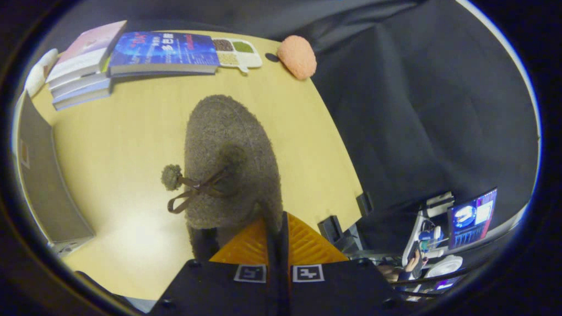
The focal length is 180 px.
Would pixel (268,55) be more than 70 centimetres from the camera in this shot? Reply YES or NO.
NO.
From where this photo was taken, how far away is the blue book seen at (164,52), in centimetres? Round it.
28 centimetres.
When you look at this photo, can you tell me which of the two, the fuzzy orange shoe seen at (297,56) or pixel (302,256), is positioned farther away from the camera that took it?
The fuzzy orange shoe seen at (297,56).
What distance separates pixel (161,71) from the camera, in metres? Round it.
0.28 metres.
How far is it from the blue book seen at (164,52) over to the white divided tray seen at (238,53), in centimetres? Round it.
24 centimetres.
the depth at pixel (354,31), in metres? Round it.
0.68 metres.
